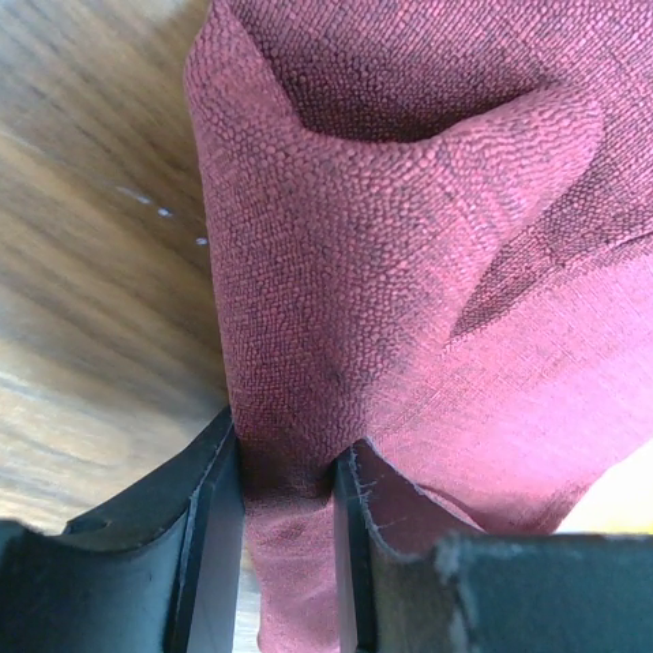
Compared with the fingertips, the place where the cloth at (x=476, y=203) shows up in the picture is higher.
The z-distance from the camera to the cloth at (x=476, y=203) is 0.10 m.
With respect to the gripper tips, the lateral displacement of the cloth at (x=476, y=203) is 0.04 m right.
